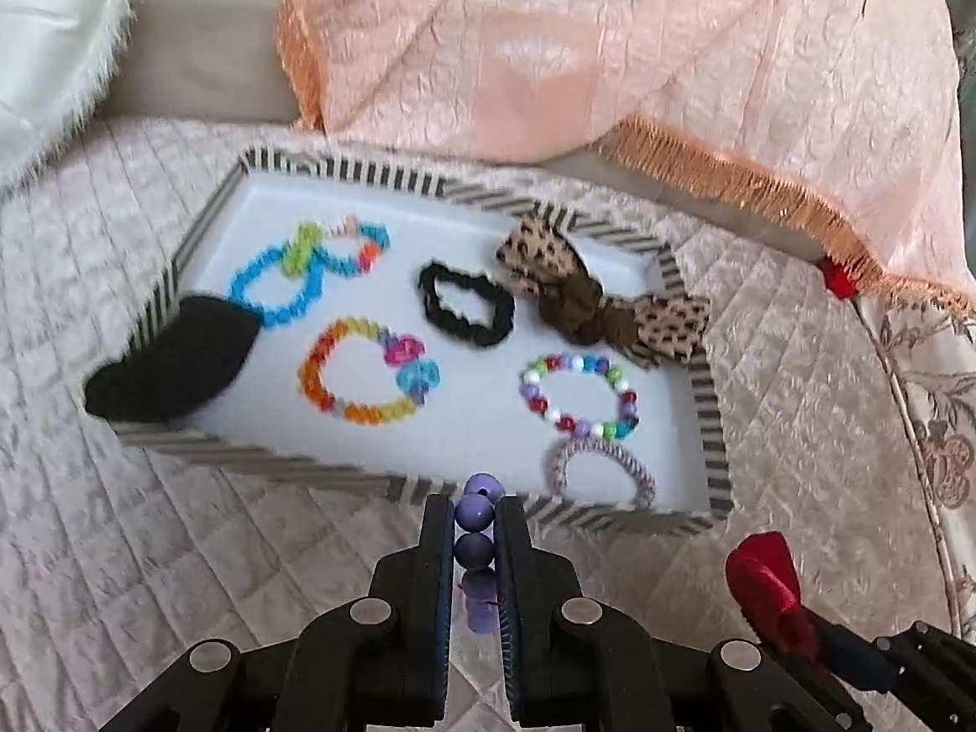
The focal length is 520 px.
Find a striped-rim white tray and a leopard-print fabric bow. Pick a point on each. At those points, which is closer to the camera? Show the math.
Striped-rim white tray: pixel (275, 458), depth ≈ 21.6 cm
Leopard-print fabric bow: pixel (603, 298), depth ≈ 32.6 cm
Comparison: 21.6 < 32.6
Answer: striped-rim white tray
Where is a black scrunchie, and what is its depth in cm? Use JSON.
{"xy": [464, 303], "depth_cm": 32.9}
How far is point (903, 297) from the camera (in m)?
0.488
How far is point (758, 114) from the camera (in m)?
0.375
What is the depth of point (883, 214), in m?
0.445
